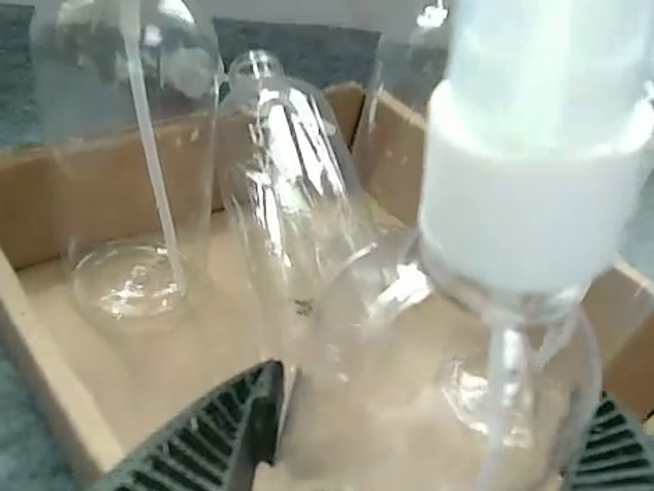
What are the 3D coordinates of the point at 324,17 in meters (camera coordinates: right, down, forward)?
(-0.001, -0.144, 0.400)

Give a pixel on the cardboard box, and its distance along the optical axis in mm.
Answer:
[4, 271], 144 mm

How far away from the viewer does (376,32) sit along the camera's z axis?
412mm

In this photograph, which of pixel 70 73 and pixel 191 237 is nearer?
pixel 70 73

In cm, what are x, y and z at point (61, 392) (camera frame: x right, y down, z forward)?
(-5.2, 2.9, 12.3)

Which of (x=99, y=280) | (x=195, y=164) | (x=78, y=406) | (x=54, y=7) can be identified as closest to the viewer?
(x=78, y=406)

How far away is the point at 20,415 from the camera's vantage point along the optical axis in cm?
16.2

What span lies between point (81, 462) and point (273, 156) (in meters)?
0.10

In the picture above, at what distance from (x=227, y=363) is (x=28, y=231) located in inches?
2.85

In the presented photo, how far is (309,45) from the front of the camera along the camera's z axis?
37.4cm

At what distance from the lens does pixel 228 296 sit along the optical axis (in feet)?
0.67

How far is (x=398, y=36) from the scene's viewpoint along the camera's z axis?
17.9 cm

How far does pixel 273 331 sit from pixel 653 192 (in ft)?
0.36

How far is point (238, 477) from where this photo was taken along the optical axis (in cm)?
9.7

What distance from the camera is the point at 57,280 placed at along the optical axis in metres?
0.20

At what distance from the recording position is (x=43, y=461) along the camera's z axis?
0.504 feet

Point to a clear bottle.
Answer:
(380, 340)

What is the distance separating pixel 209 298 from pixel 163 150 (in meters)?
0.06
